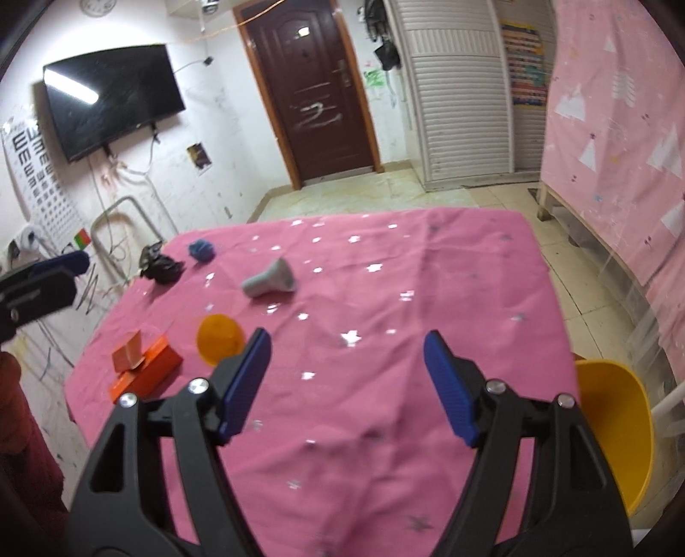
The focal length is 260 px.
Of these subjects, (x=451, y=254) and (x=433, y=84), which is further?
(x=433, y=84)

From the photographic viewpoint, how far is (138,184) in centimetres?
100.7

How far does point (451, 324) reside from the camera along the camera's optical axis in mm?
178

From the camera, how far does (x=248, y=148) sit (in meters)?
2.302

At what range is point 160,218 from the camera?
3.862ft

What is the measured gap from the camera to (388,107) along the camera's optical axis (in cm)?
203.9

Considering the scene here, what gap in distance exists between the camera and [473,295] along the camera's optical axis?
0.625 ft

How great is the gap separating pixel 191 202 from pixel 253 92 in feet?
4.369

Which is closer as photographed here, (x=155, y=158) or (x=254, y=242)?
(x=254, y=242)

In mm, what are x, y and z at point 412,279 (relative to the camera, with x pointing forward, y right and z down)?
(220, 55, 8)

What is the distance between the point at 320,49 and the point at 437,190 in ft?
5.436

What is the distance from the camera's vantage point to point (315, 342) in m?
0.196

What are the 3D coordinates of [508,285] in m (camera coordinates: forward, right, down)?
(0.187, 0.133, 0.012)

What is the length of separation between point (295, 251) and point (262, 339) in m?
0.196

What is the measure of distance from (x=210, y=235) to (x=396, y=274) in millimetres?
328

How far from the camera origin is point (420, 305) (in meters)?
0.198

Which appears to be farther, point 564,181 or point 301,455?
point 564,181
